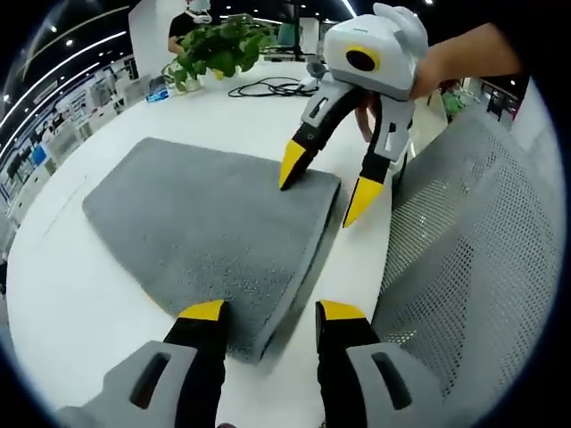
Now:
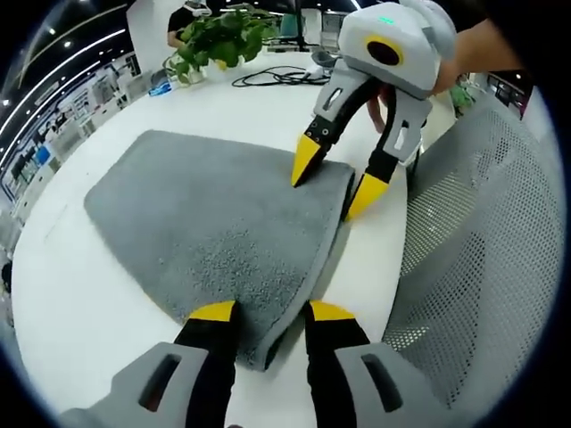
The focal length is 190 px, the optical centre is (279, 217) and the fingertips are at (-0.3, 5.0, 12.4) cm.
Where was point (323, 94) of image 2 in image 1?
[310, 103]
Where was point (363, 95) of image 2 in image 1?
[348, 104]
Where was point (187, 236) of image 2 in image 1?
[184, 239]
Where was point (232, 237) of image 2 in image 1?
[226, 240]
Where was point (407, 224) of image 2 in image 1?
[391, 229]
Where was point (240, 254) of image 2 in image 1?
[232, 254]
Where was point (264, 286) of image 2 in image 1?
[256, 283]
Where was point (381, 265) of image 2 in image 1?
[365, 269]
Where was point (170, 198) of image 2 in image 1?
[167, 204]
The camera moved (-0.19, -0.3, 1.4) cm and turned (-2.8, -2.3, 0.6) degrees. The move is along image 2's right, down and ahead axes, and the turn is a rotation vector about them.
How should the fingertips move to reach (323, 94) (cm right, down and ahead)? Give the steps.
In image 1: (310, 103)
Lens distortion: too large to triangulate
Estimated depth ≈ 14.4 cm
Right of the camera ≈ 4.0 cm
Down from the camera ≈ -11.3 cm
Offset = (right, down, depth) - fingertips = (4.0, -11.3, 14.4) - (-0.3, 5.0, 12.4) = (4.3, -16.3, 2.0) cm
If I closed now, would that point be between the fingertips? no
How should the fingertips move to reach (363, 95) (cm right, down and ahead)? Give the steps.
In image 1: (348, 104)
Lens distortion: too large to triangulate
Estimated depth ≈ 13.6 cm
Right of the camera ≈ 7.7 cm
Down from the camera ≈ -11.2 cm
Offset = (right, down, depth) - fingertips = (7.7, -11.2, 13.6) - (-0.3, 5.0, 12.4) = (8.0, -16.2, 1.2) cm
If I closed now, would that point be between the fingertips? no
